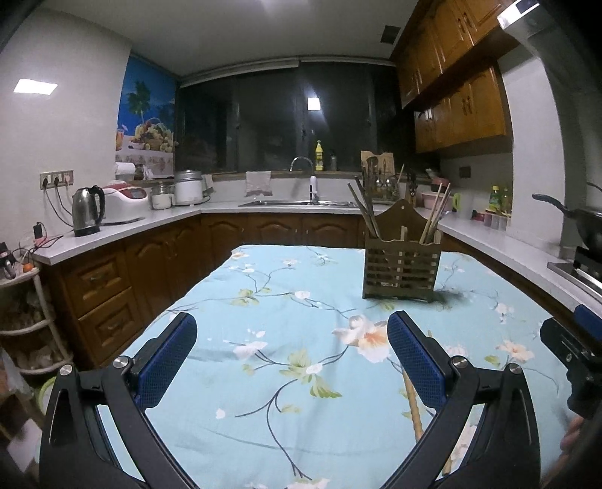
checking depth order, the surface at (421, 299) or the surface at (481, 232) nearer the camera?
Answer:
The surface at (421, 299)
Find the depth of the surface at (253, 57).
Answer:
169 centimetres
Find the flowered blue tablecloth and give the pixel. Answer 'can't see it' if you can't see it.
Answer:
(286, 320)
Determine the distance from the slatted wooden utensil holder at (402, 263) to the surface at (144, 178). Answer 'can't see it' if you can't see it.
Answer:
191 centimetres
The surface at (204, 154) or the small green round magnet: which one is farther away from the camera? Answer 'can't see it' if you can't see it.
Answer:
can't see it
